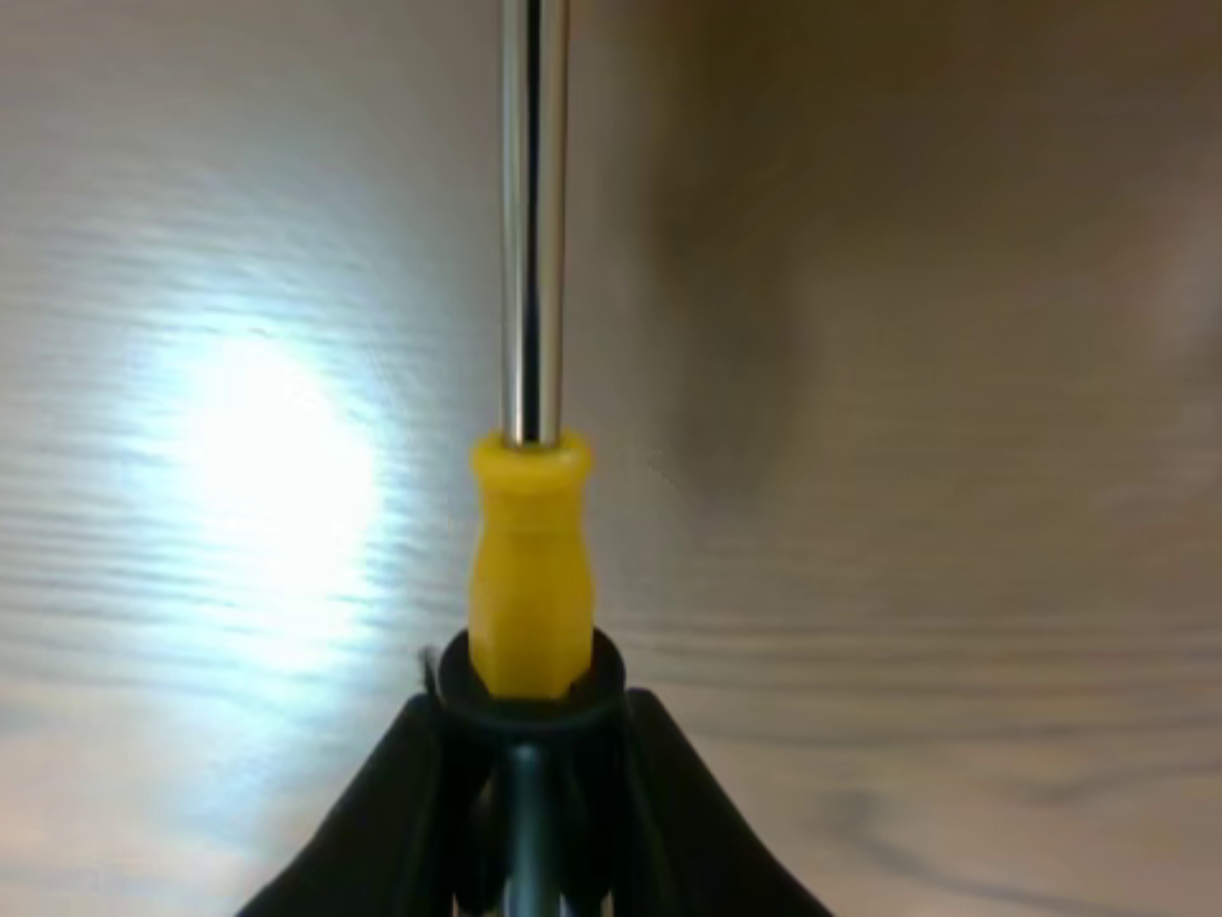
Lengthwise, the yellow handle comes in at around 2.4 centimeters.
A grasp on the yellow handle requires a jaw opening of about 1.1 centimeters.
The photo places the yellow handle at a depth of 7.6 centimeters.
